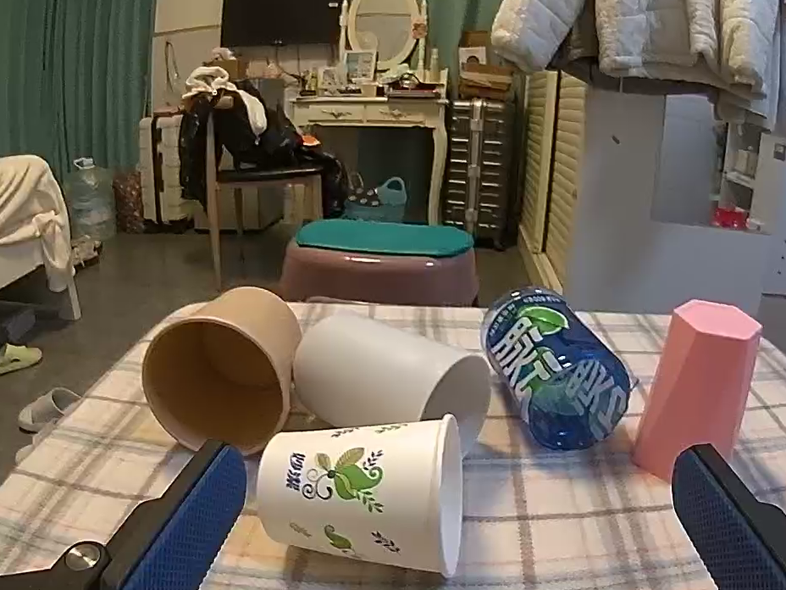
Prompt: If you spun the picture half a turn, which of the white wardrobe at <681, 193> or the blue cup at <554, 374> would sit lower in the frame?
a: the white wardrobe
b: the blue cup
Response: a

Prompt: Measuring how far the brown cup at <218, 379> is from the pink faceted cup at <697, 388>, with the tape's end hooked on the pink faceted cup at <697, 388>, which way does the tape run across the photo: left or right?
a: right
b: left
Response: b

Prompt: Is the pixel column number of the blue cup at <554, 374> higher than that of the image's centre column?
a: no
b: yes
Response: b

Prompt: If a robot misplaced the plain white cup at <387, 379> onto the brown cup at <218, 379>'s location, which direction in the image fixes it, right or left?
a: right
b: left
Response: a

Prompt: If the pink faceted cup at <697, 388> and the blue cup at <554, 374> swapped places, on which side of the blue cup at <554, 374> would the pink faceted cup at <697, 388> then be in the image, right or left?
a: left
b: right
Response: a

